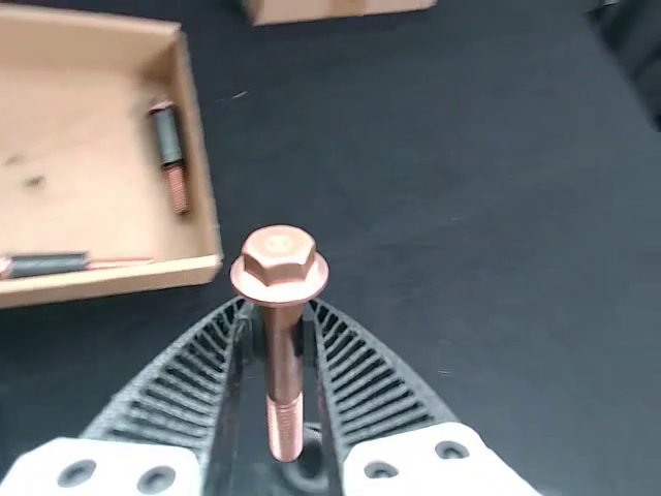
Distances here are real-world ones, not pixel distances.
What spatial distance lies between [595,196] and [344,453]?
1.523 ft

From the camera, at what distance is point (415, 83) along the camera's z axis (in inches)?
15.88

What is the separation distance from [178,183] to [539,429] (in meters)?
0.303

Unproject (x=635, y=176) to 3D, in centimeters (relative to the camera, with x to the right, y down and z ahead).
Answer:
(33.0, -6.7, 49.2)

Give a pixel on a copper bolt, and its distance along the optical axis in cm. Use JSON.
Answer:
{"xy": [280, 264], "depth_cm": 10.6}

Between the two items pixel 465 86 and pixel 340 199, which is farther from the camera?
pixel 465 86

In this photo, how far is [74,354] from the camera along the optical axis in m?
0.239

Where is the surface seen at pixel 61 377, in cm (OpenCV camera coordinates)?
(-12.8, 6.8, 23.4)

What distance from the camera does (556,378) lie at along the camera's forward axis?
36.3 centimetres

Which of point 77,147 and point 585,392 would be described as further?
point 585,392

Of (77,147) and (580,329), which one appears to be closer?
(77,147)

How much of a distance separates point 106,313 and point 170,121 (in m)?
0.119

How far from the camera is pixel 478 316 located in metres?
0.351

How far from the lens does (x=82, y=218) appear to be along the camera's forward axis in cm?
26.0

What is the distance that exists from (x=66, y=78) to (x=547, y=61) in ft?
1.485

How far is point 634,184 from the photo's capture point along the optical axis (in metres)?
0.487

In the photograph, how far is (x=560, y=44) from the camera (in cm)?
51.3

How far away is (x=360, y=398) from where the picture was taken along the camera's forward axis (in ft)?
0.297
